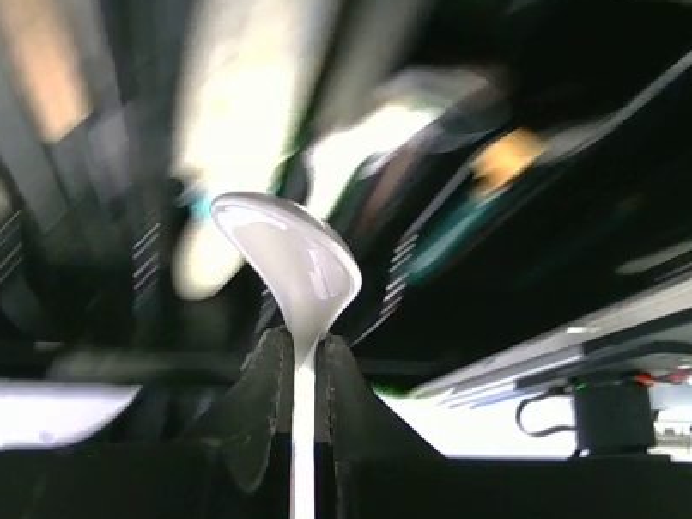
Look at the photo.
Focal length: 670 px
<question>How much larger is the depth of the spot at pixel (x=146, y=280) than that of the spot at pixel (x=607, y=62) in inches?</question>
<answer>about 5.6 in</answer>
<question>How much larger is the depth of the spot at pixel (x=457, y=365) than that of the spot at pixel (x=333, y=9) in inches?</question>
<answer>about 6.1 in</answer>
<question>How much larger is the depth of the spot at pixel (x=521, y=255) than that of the spot at pixel (x=335, y=275) in inches?</question>
<answer>about 5.4 in</answer>
<question>How far back from the lens is the spot at pixel (x=509, y=224) in inches?</question>
<answer>about 9.6 in</answer>
